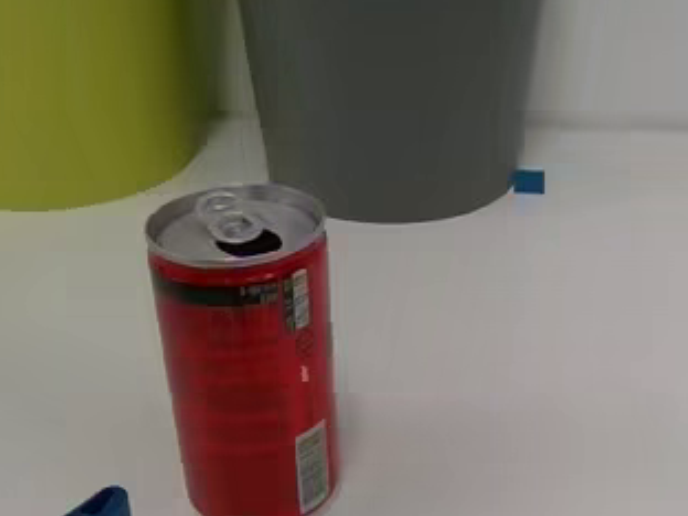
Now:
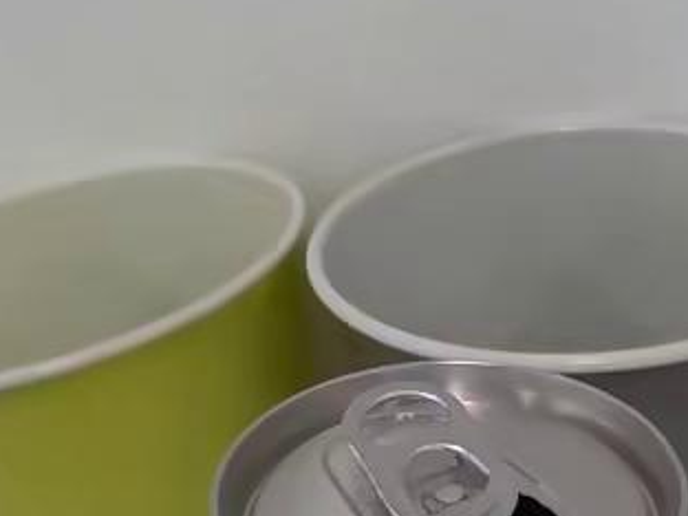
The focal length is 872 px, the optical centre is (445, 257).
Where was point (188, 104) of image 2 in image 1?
out of view
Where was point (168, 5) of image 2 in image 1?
out of view
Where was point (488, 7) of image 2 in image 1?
out of view
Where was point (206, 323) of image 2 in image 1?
out of view
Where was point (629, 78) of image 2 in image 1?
out of view
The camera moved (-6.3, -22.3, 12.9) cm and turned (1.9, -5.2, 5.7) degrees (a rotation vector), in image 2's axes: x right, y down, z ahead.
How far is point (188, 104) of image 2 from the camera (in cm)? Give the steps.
In image 1: out of view, so can't triangulate
Depth ≈ 44.1 cm
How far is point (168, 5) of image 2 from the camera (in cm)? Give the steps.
In image 1: out of view, so can't triangulate
Depth ≈ 41.9 cm
